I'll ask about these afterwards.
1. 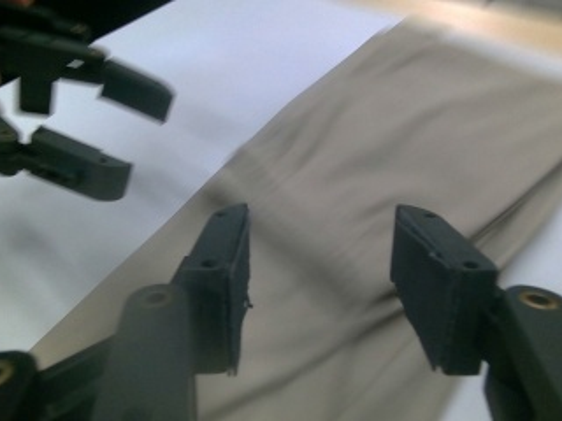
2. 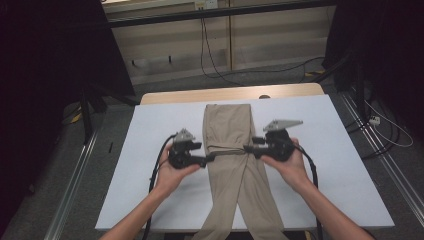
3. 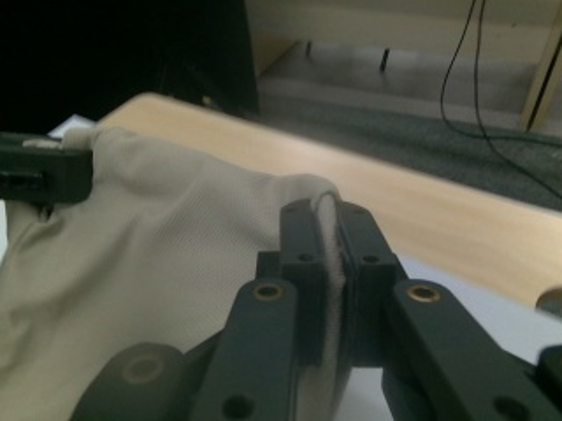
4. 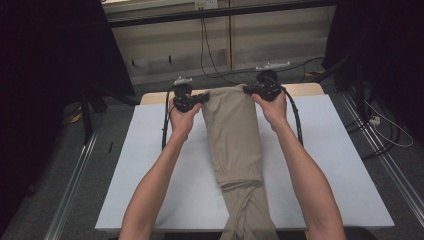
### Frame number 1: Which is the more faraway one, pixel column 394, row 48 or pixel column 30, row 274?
Pixel column 394, row 48

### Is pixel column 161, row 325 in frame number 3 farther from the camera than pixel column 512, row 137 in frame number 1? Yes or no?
No

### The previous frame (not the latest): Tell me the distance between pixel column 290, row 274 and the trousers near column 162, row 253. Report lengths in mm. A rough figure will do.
Approx. 101 mm

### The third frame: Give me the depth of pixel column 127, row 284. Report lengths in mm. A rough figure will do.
Approx. 164 mm

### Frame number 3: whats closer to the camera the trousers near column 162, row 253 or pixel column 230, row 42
The trousers near column 162, row 253

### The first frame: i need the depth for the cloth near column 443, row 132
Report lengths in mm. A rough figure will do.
Approx. 253 mm

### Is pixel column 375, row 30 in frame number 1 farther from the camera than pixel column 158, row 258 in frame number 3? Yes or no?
Yes

